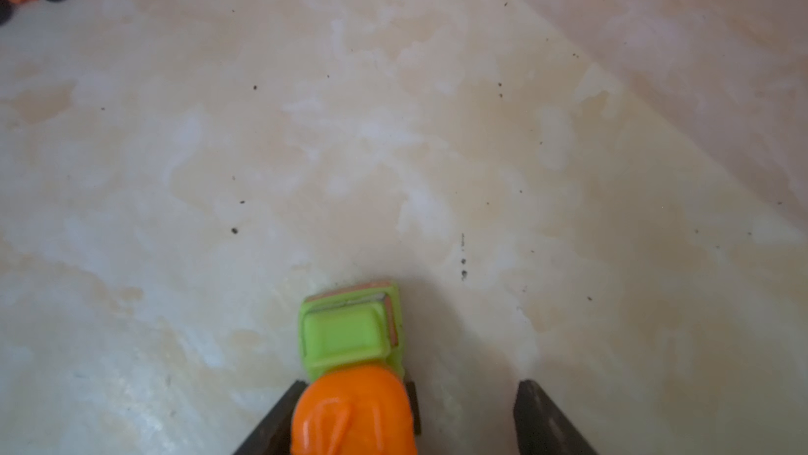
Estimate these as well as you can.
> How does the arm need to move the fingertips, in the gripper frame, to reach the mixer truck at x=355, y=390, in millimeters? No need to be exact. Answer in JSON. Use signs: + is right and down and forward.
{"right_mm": -11, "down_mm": -26, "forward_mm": -16}
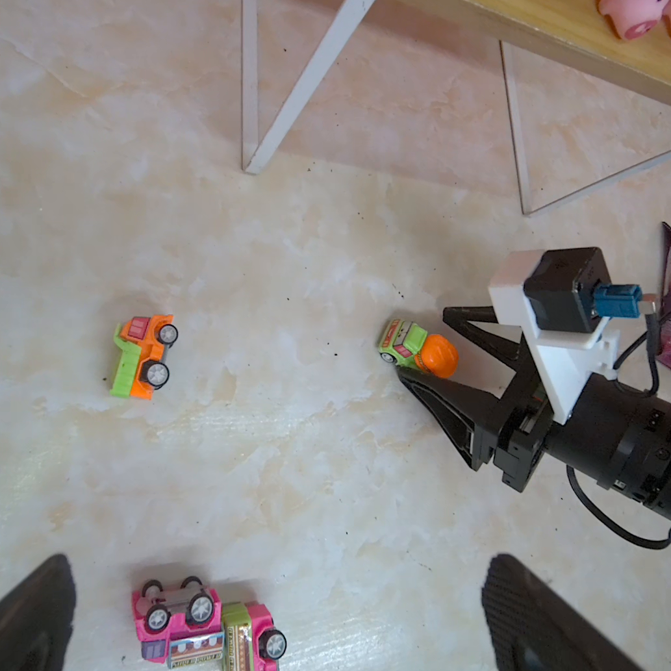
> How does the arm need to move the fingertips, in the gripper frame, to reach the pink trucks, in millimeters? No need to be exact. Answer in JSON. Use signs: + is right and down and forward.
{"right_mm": -38, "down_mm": 156, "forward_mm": 80}
